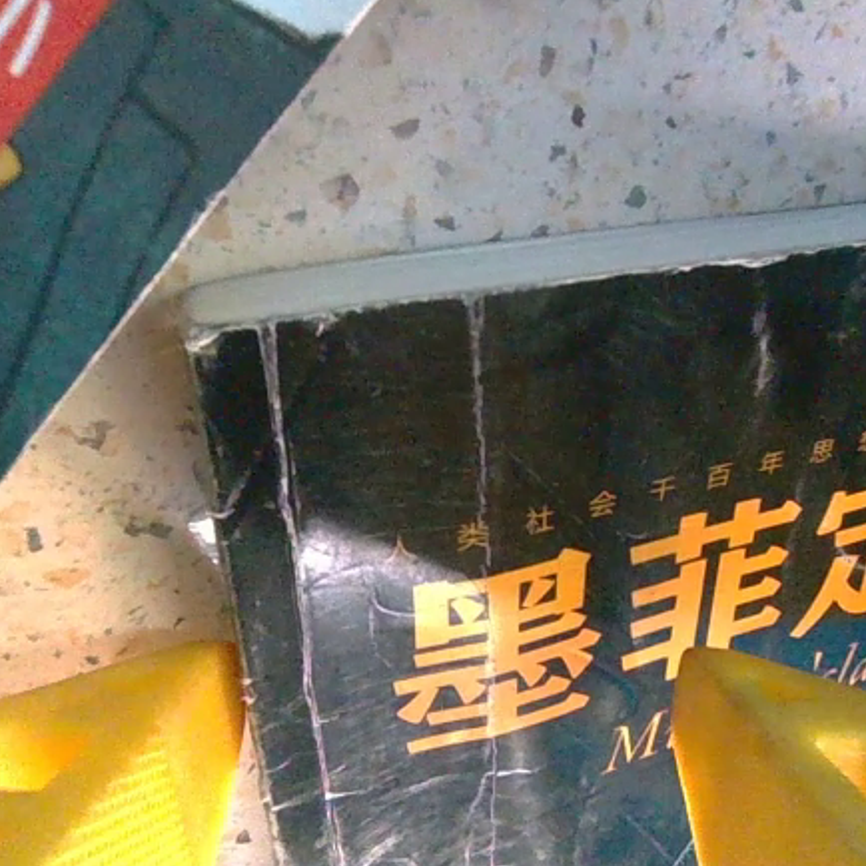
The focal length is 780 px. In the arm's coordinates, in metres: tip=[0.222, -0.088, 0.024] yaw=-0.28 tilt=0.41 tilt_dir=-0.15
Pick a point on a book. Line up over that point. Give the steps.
Book: pixel (523, 471)
Where the gripper would land: (457, 687)
Error right in the picture: about 0.007 m
Error up in the picture: about 0.029 m
Picture right, in the arm's axes = (cos(yaw), sin(yaw)) = (cos(-0.28), sin(-0.28)) = (0.961, -0.276)
Picture up, in the arm's axes = (-sin(yaw), cos(yaw)) = (0.276, 0.961)
Move = error right * picture right + error up * picture up = 0.007 * (0.961, -0.276) + 0.029 * (0.276, 0.961) = (0.015, 0.026) m
Target = tip + move = (0.222, -0.088) + (0.015, 0.026) = (0.237, -0.062) m
Distance to move = sqrt(0.015^2 + 0.026^2) = 0.030 m
Already lined up (within 0.02 m)? 0.030 >= 0.02, so no
